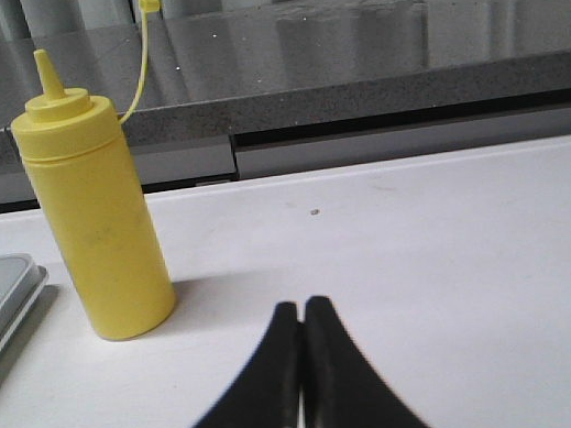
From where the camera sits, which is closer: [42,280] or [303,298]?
[303,298]

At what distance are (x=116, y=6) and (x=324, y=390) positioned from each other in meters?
1.14

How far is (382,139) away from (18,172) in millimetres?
402

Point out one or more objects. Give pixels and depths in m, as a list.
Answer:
- bottle (95, 222): 0.338 m

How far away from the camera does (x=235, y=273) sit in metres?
0.45

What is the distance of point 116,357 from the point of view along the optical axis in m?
0.39

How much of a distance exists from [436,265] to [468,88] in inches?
8.70

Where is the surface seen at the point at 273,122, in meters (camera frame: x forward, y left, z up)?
(0.565, 0.013, 0.096)

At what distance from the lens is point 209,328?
395 mm

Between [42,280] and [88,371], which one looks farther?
[42,280]

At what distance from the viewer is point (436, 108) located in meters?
0.59

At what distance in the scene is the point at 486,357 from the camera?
0.33 m

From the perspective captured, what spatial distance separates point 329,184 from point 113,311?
26.4cm

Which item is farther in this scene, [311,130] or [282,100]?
[311,130]

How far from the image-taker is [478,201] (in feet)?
1.59

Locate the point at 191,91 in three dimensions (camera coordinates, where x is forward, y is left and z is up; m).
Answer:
(0.599, 0.103, 0.135)

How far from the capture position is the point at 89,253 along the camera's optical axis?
35.1cm

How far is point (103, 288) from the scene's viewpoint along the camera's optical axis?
1.202ft
